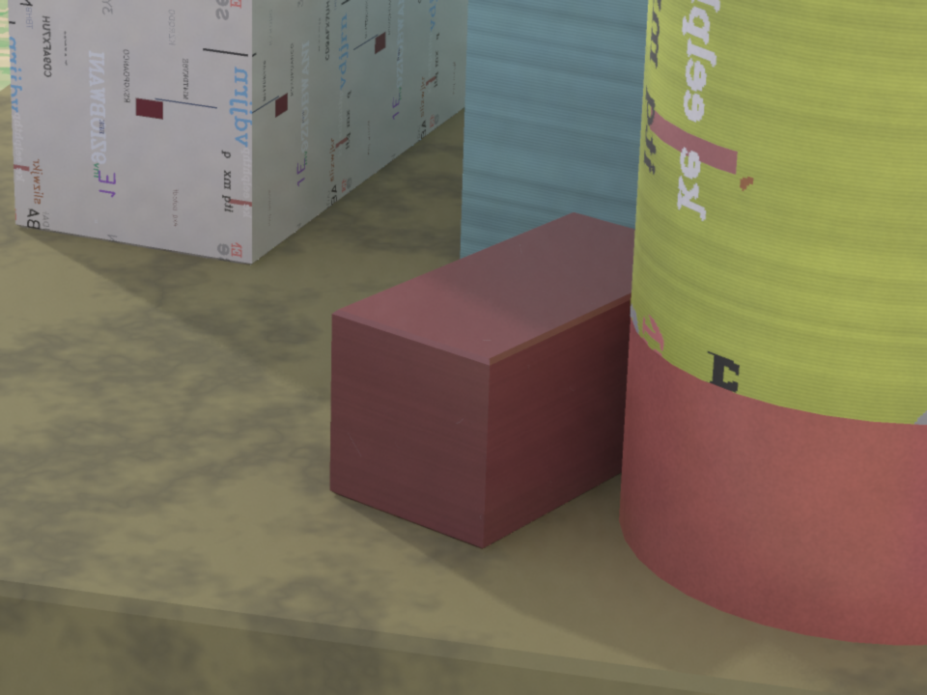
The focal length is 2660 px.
(1) Okay, the spot at [365, 64] versus the box @ [487, 382]: which one's closer to the camera?
A. the box @ [487, 382] B. the spot at [365, 64]
Solution: A. the box @ [487, 382]
(2) closer to camera: the spot at [613, 354] or the spot at [832, 260]?
A. the spot at [613, 354] B. the spot at [832, 260]
Solution: B. the spot at [832, 260]
(3) Calculate the distance from the box @ [487, 382] to the spot at [832, 260].
A. 0.130 meters B. 0.466 meters C. 0.246 meters D. 0.069 meters
Solution: D. 0.069 meters
(4) Could you estimate how far the spot at [484, 285] is from the camera?
A. 0.293 meters B. 0.106 meters C. 0.487 meters D. 0.176 meters
Solution: C. 0.487 meters
(5) Please report the distance between the lens and the spot at [700, 490].
A. 0.446 meters B. 0.118 meters C. 0.229 meters
Solution: A. 0.446 meters
(6) Say the depth of the spot at [690, 476].
A. 0.307 meters B. 0.211 meters C. 0.651 meters D. 0.447 meters
Solution: D. 0.447 meters
(7) what's the real distance the spot at [700, 490] to the spot at [613, 354]
A. 0.047 meters B. 0.071 meters
Solution: A. 0.047 meters
